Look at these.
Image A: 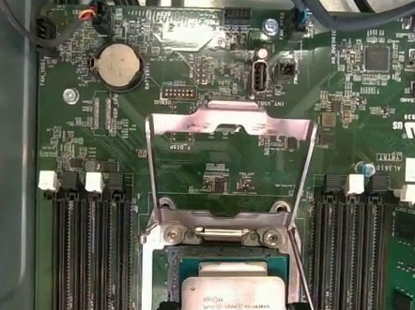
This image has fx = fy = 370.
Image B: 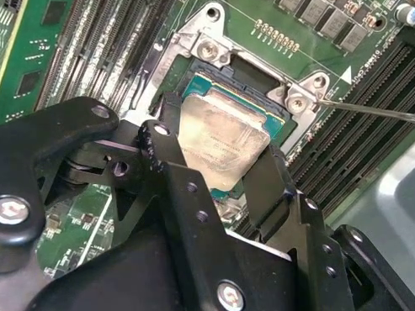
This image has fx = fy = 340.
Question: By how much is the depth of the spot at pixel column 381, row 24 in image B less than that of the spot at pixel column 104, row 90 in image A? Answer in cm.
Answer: 4.1cm.

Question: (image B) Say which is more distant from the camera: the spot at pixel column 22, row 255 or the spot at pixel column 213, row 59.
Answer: The spot at pixel column 213, row 59.

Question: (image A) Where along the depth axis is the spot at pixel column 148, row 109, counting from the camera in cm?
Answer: 18.0cm.

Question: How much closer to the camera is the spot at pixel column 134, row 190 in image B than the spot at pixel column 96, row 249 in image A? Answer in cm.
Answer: 6.8cm.

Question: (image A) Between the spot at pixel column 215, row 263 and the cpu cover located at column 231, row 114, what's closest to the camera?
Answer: The cpu cover located at column 231, row 114.

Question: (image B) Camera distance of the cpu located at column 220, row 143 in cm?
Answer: 14.8cm.

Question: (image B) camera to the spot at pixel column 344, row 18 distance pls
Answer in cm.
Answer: 13.2cm.

